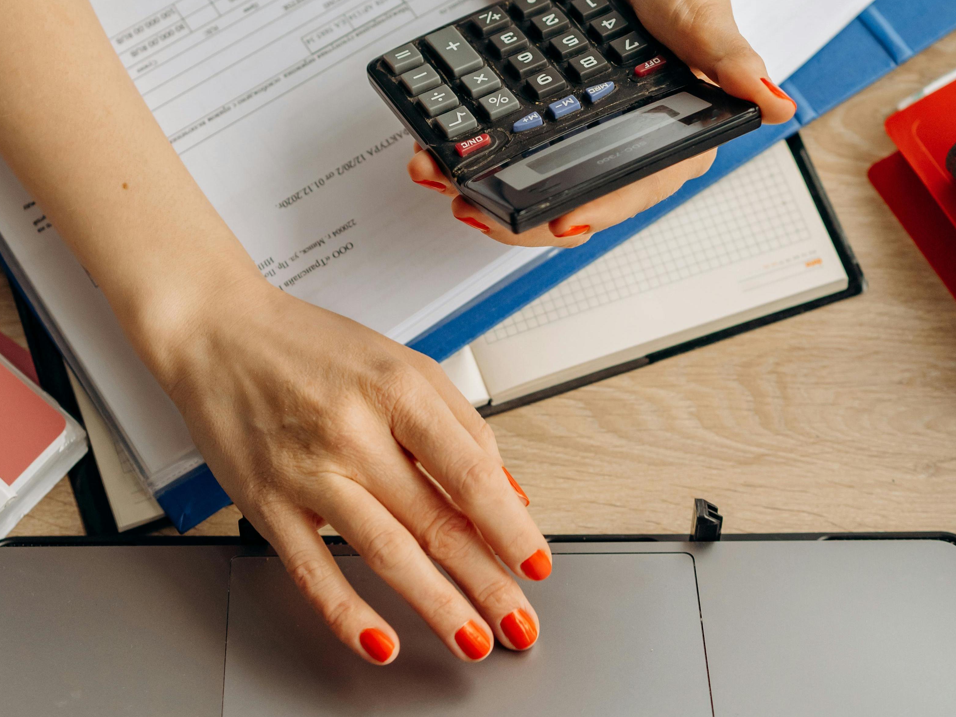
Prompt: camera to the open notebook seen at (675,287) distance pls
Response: 42.3 cm

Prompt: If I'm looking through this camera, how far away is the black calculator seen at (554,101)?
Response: 38.9 cm

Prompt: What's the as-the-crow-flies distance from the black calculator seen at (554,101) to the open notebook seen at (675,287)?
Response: 8.1 cm

